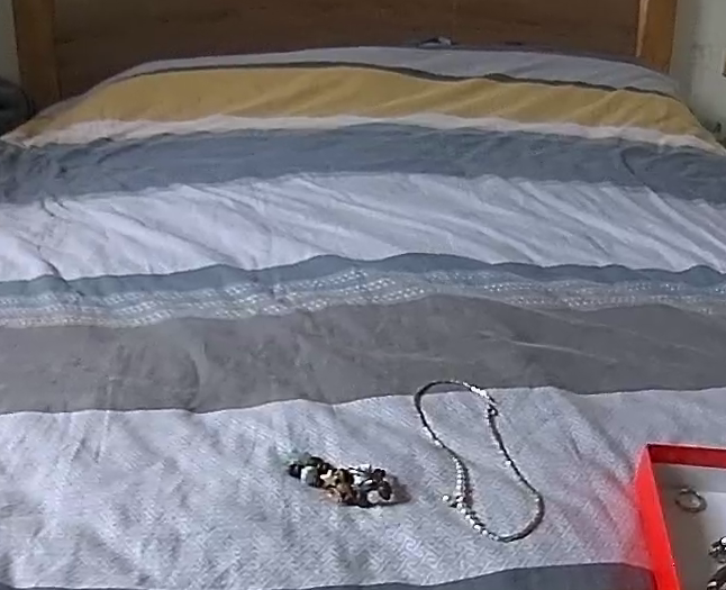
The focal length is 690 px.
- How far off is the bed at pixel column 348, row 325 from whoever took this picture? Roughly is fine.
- The bed at pixel column 348, row 325 sits 25 inches from the camera.
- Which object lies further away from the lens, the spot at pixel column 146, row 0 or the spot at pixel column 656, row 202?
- When the spot at pixel column 146, row 0 and the spot at pixel column 656, row 202 are compared by camera distance, the farther is the spot at pixel column 146, row 0.
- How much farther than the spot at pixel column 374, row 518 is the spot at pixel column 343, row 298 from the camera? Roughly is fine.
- The offset in depth of the spot at pixel column 343, row 298 relative to the spot at pixel column 374, row 518 is 10 inches.
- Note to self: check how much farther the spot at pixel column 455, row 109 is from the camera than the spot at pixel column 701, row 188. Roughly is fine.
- How much farther the spot at pixel column 455, row 109 is than the spot at pixel column 701, row 188 from the camera: 11 inches.
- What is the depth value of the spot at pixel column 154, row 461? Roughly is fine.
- From the lens, the spot at pixel column 154, row 461 is about 18 inches away.
